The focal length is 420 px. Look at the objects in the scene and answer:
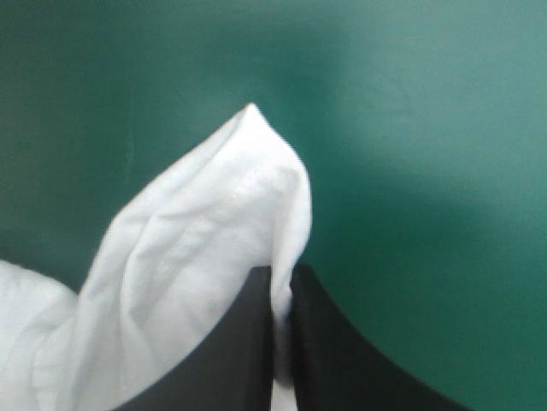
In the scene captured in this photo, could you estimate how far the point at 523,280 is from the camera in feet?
0.377

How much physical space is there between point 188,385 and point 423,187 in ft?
0.240

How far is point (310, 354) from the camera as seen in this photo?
0.252ft

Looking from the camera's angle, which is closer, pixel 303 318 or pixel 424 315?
pixel 303 318

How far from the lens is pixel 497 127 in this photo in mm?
102

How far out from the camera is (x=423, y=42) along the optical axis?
97mm

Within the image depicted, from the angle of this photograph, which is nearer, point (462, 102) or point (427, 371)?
point (462, 102)

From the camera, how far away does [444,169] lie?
106mm

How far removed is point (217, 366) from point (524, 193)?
0.280 feet

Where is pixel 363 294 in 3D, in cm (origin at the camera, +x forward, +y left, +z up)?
(12.0, -2.6, -3.1)

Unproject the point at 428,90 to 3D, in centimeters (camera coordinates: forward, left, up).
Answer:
(10.0, -3.7, 2.2)

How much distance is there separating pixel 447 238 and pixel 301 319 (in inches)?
1.87

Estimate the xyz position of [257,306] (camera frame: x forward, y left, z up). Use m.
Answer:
(0.094, 0.003, -0.027)

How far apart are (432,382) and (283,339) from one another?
0.170 feet

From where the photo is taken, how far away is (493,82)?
3.89 inches

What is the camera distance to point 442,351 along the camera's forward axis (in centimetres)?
12.4

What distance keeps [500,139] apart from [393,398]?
2.76 inches

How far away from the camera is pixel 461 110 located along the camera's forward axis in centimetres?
10.1

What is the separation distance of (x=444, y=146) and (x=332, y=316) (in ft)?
0.163

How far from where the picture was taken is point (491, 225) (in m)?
0.110
